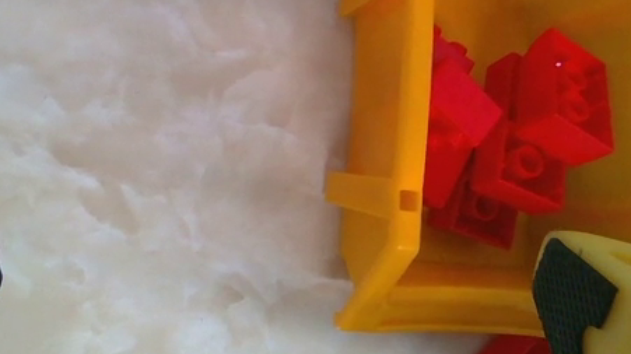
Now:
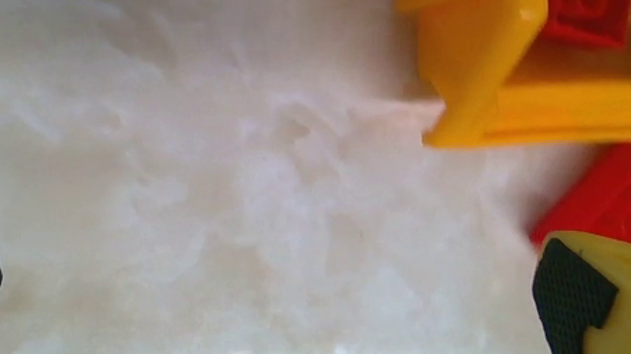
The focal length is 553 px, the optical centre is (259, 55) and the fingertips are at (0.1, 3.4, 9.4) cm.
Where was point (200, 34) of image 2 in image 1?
[161, 206]
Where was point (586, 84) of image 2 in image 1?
[467, 289]
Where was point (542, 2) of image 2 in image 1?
[415, 239]
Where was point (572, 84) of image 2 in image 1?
[455, 289]
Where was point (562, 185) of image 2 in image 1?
out of view
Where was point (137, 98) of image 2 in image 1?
[101, 258]
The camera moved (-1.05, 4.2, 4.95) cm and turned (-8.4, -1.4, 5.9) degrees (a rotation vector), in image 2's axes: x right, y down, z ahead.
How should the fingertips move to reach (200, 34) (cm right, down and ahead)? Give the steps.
Match in image 1: (161, 206)
Lens distortion: small
Without the rotation = (161, 206) rotated by (8.4, 1.4, -5.9) degrees = (189, 130)
Shift in y = 130 - 34 = 96 px
Pixels from centre = 130 - 55 = 75 px
Depth = (focal length * move down - pixels from centre * move ahead) / shift = (553 * 4.2 - 75 * 4.95) / 96 = (2322.6 - 371.25) / 96 = 1951.35 / 96 = 20.3 cm
Right of the camera = (x - centre x) * depth / focal length = (200 - 259) * 20.3 / 553 = -2.2 cm
Down from the camera = (y - centre y) * depth / focal length = (34 - 55) * 20.3 / 553 = -0.8 cm
Offset = (right, down, depth) - fingertips = (-2.2, -0.8, 20.3) - (0.1, 3.4, 9.4) = (-2.3, -4.2, 10.9) cm
Would the fingertips close on that exact spot? no
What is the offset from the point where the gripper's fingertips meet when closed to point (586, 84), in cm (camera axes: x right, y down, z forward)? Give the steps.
Match in image 1: (467, 289)
Lens distortion: small
Without the rotation = (467, 289) rotated by (8.4, 1.4, -5.9) degrees = (491, 178)
Shift in x = 491 - 586 = -95 px
Pixels from centre = 491 - 259 = 232 px
Depth = (focal length * move right - pixels from centre * move ahead) / shift = (553 * (-1.05) - 232 * 4.95) / (-95) = (-580.65 - 1148.4) / (-95) = -1729.05 / (-95) = 18.2 cm
Right of the camera = (x - centre x) * depth / focal length = (586 - 259) * 18.2 / 553 = 10.8 cm
Down from the camera = (y - centre y) * depth / focal length = (84 - 55) * 18.2 / 553 = 1.0 cm
Offset = (right, down, depth) - fingertips = (10.8, 1.0, 18.2) - (0.1, 3.4, 9.4) = (10.7, -2.4, 8.8) cm
Would the fingertips close on that exact spot? no
